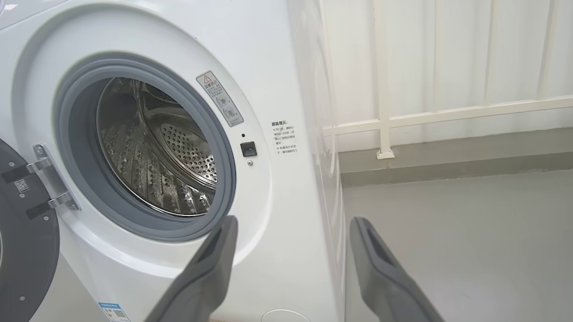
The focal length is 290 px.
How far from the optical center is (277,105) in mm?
363

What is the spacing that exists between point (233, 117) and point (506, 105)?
1.102 metres

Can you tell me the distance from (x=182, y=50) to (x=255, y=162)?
0.584 feet

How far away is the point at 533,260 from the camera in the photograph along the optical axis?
2.161 feet

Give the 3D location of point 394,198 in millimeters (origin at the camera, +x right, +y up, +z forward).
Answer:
(394, -142, 1037)

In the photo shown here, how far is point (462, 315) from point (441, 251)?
21.0 cm

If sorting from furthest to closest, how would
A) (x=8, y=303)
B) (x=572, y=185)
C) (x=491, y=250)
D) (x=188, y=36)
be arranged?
(x=572, y=185), (x=491, y=250), (x=8, y=303), (x=188, y=36)

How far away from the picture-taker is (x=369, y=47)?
106.5 centimetres

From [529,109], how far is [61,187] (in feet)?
4.662

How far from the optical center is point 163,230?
0.526 m

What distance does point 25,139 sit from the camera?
0.477 metres

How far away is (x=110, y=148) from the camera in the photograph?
1.921 ft

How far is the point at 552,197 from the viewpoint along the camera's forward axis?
2.793ft

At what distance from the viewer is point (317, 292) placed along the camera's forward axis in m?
0.479

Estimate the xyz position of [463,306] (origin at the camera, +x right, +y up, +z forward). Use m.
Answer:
(0.382, -0.315, 0.587)

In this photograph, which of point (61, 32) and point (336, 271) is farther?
point (336, 271)

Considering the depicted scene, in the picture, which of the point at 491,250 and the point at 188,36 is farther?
the point at 491,250

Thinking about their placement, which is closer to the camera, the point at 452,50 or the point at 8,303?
the point at 8,303

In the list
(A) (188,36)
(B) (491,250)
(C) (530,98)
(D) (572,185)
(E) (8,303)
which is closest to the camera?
(A) (188,36)

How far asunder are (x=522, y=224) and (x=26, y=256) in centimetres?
116.0

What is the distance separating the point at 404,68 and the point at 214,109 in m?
0.931

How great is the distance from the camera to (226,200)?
0.459 m

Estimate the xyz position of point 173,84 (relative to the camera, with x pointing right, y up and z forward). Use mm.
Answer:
(-156, 105, 393)
